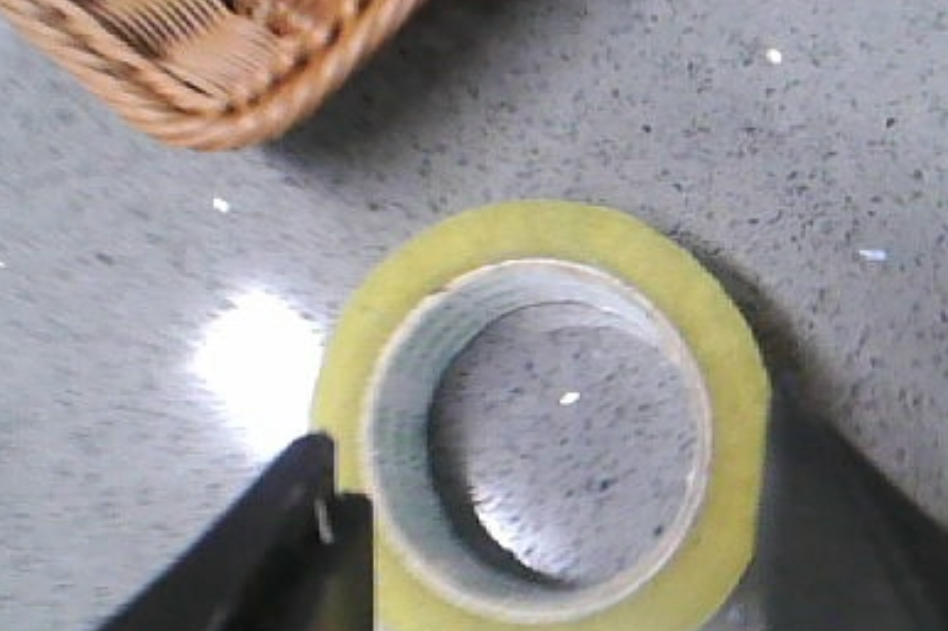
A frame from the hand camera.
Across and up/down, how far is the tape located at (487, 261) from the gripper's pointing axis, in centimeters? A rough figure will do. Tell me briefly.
The gripper should go 1 centimeter left and 5 centimeters down.
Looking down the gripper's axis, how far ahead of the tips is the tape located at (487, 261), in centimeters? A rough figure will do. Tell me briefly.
Something like 17 centimeters.
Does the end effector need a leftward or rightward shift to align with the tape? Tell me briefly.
Left, no doubt.
